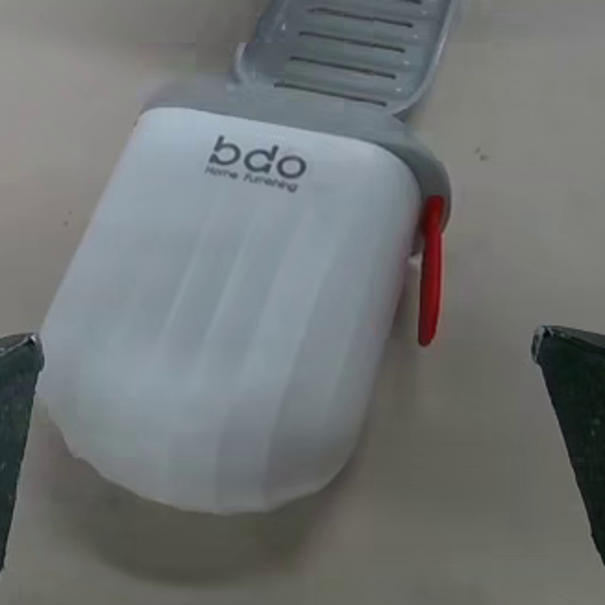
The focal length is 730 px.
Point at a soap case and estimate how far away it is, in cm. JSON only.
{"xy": [228, 330], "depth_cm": 12.1}
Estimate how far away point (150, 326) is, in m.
0.122
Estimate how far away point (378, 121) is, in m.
0.147
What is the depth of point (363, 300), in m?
0.125
